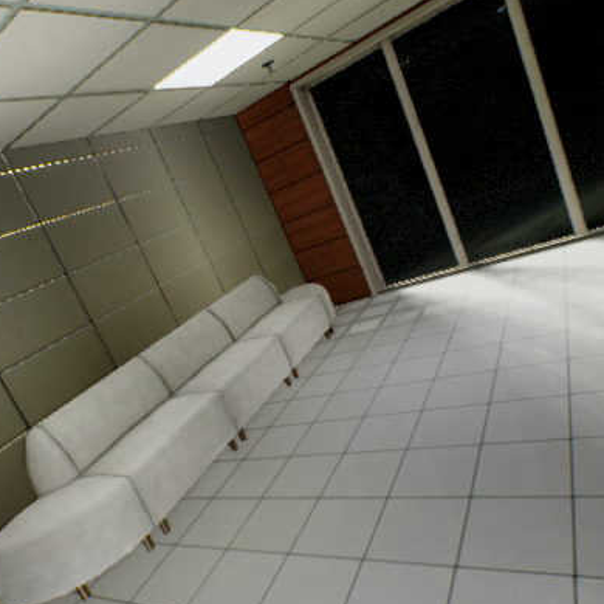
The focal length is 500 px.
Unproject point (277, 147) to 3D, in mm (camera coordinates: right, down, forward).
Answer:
(-396, -2272, 7399)

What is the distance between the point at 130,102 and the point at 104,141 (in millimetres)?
825

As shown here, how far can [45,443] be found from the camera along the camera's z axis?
3.66 metres

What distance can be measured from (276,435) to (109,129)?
3.54 m

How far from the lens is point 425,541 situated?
2712mm

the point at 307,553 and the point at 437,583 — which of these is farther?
the point at 307,553

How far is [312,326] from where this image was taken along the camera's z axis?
6136 mm

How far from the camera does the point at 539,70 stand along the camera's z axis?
603 cm

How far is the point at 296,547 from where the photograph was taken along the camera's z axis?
9.89ft

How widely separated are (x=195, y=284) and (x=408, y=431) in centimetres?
313

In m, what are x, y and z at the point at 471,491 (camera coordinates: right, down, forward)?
(0.96, 1.10, 2.95)

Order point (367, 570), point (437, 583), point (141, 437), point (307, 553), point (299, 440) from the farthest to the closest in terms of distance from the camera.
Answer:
1. point (299, 440)
2. point (141, 437)
3. point (307, 553)
4. point (367, 570)
5. point (437, 583)

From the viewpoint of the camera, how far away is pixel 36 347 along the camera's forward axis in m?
3.95

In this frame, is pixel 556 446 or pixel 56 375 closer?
pixel 556 446

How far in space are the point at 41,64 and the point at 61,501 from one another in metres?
2.94

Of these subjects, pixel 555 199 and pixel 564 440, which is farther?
pixel 555 199

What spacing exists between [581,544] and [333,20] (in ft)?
15.9

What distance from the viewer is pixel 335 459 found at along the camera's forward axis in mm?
3793

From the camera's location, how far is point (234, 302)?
240 inches

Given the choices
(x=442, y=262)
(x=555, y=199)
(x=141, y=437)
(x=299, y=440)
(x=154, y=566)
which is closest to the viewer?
(x=154, y=566)

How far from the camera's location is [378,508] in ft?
10.1

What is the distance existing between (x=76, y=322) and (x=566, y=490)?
3.87 meters

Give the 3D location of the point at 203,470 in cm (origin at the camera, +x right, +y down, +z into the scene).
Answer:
(-85, 142, 408)
